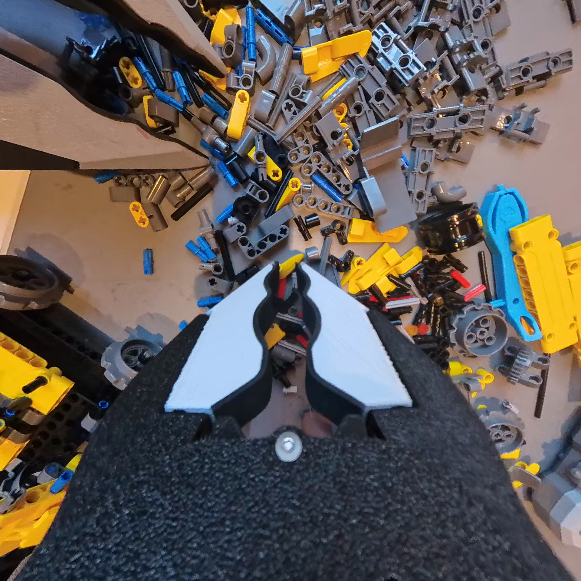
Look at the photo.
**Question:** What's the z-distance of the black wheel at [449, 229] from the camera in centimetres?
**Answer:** 13.5

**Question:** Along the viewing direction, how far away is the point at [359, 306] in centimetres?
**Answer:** 10.0

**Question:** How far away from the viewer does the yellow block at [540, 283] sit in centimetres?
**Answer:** 15.3

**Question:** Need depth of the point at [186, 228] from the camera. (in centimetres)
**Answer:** 15.5

